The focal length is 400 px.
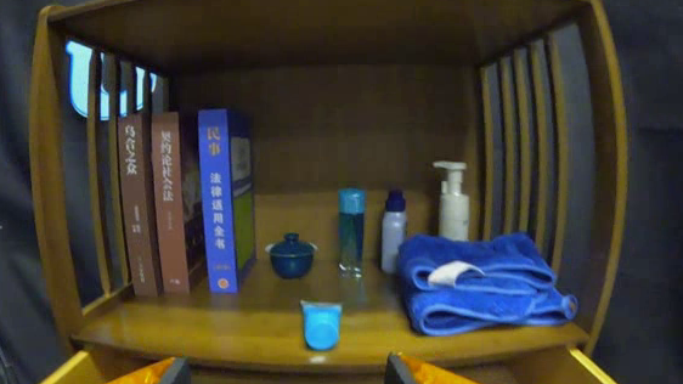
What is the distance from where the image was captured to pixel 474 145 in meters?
0.65

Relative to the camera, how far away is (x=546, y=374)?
0.34m

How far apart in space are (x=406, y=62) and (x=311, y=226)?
13.75 inches

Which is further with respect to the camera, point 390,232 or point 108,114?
point 390,232

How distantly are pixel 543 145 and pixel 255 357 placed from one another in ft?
1.41

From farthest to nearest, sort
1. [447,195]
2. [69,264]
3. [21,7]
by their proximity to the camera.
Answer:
1. [21,7]
2. [447,195]
3. [69,264]

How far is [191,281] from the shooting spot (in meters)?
0.50

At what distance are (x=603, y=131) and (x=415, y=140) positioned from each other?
14.17 inches

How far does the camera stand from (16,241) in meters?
0.95

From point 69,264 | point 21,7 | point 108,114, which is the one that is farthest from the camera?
point 21,7

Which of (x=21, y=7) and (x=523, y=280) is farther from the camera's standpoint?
(x=21, y=7)

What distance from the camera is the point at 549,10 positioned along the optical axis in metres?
0.33

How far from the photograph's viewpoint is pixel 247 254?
582 millimetres

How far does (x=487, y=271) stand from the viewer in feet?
1.30

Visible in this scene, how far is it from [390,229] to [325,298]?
0.16 metres

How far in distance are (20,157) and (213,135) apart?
36.41 inches

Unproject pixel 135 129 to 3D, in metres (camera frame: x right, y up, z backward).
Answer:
(-0.255, 0.093, -0.447)

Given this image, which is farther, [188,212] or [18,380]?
[18,380]

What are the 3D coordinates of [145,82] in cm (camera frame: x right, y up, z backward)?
(-29.4, 19.8, -53.6)

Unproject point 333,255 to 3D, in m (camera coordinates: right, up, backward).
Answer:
(-0.012, -0.123, -0.664)

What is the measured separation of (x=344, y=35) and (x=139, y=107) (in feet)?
1.06

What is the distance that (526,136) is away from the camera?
1.615 ft

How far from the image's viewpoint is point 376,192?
2.157 ft
